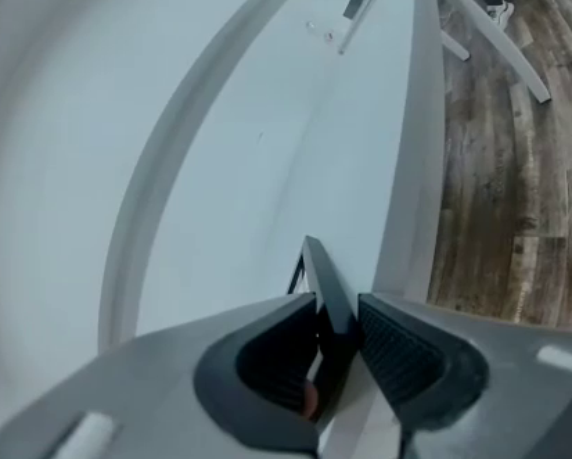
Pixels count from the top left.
(1) How far does the camera sit from pixel 291,67? Round it.
Solution: 42 in
(2) What is the depth value of pixel 274,57? Round it.
Solution: 42 in
(3) I want to know how far pixel 524,201 is from the camera. Round it.
Solution: 17 in
(4) What is the distance between the camera and pixel 281,67? Round it.
Solution: 42 in
(5) Estimate the camera's range to pixel 189,194. Round it.
Solution: 42 in
(6) Give me the range from the camera to pixel 475,302. Round it.
Solution: 22 in
(7) dist pixel 524,201 to pixel 281,67? Round it.
Solution: 56 in
